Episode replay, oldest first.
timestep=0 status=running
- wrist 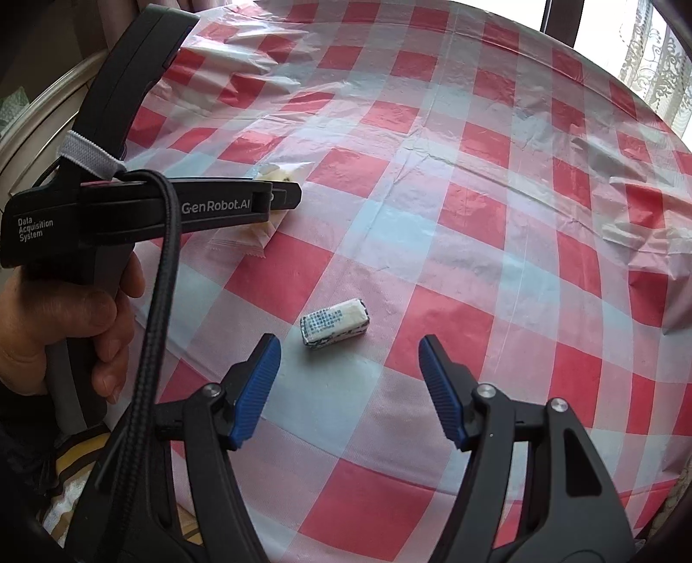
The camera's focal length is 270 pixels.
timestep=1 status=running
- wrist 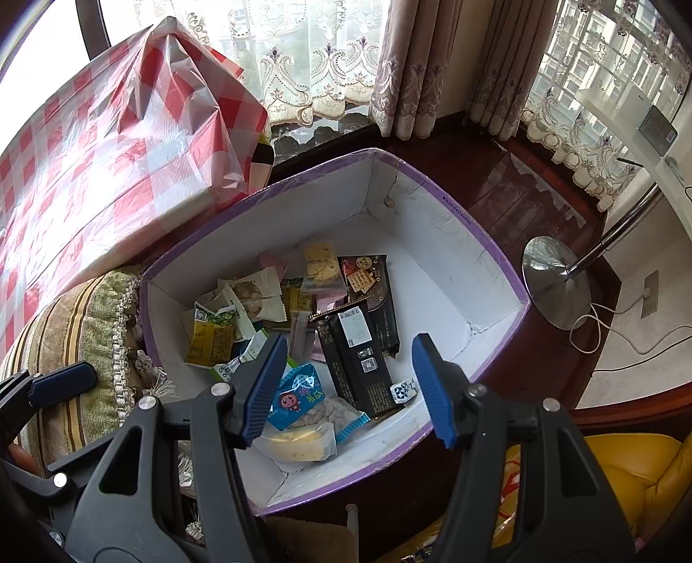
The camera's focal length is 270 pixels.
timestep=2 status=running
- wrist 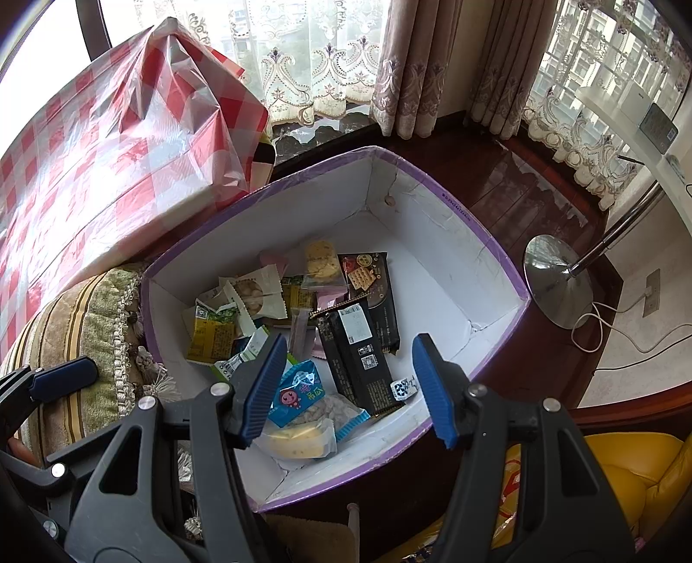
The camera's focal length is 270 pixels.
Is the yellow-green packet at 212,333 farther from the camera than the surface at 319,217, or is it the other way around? The surface at 319,217.
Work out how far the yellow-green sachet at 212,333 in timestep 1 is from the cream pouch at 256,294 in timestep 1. 6.7 centimeters.
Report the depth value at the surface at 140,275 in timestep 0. 10.3 centimeters.
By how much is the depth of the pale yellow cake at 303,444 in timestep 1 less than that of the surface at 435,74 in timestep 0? 5.8 centimeters.
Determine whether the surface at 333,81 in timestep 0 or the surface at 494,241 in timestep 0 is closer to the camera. The surface at 494,241 in timestep 0.
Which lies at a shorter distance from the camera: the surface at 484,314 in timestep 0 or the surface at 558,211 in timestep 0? The surface at 484,314 in timestep 0.
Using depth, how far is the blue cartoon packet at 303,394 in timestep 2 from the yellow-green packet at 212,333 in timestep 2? 10.6 centimeters.
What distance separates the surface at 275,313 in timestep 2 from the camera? 28.0 centimeters.
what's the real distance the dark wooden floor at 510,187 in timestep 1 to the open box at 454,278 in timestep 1 128.5 centimeters.
